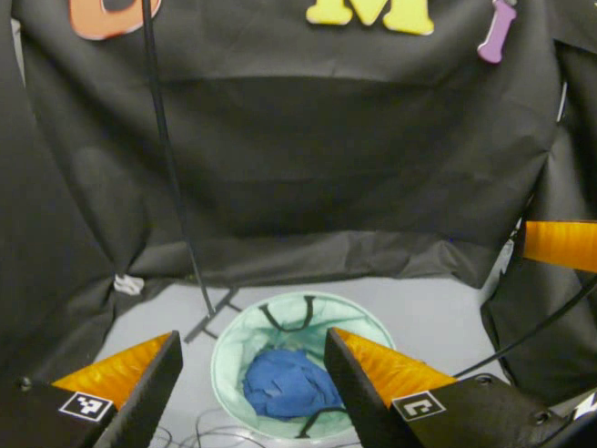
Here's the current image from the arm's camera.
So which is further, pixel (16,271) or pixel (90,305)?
Pixel (90,305)
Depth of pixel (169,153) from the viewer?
543 mm
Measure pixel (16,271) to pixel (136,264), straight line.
448 mm
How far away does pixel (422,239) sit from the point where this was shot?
1000 mm
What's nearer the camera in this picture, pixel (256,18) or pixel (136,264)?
Pixel (256,18)
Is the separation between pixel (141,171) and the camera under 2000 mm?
Yes
